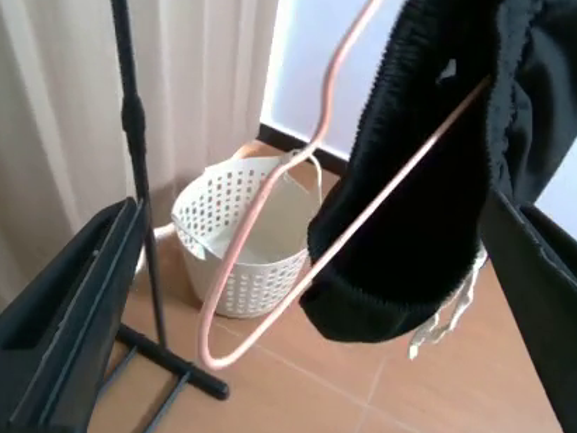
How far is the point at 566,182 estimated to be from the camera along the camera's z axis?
143.2 cm

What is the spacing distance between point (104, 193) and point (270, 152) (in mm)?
879

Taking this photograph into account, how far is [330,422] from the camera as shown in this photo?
1.215 m

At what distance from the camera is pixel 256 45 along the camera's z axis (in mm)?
1537

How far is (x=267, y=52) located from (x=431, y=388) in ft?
4.063

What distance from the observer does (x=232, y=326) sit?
4.485 ft

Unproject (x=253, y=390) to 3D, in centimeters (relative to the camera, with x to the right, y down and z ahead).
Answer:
(-9.8, 48.6, 125.8)

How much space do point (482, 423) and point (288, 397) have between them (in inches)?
21.19

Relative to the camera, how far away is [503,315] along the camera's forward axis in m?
1.492

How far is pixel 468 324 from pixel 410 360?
0.252m

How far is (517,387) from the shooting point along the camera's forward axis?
1.319 metres

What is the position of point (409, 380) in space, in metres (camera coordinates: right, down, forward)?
(0.352, 0.476, 1.313)

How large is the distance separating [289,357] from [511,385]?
65.5 cm

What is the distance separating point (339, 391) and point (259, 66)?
1.113 m

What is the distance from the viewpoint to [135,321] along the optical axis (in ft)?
4.379

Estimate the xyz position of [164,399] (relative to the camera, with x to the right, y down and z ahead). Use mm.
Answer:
(-332, 494, 1203)

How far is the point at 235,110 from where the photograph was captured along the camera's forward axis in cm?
163.1

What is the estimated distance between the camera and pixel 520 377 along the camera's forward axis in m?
1.341
